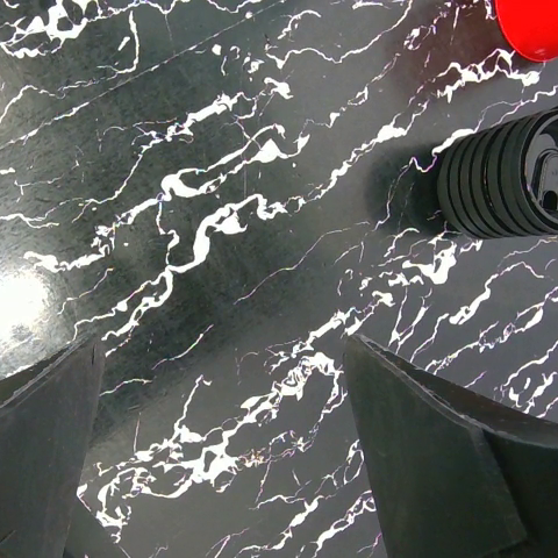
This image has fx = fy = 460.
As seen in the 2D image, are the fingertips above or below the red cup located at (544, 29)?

The fingertips appear below the red cup located at (544, 29) in the 2D image.

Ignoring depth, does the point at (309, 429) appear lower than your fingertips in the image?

Yes.

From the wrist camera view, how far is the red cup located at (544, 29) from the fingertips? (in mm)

My estimate: 417 mm.

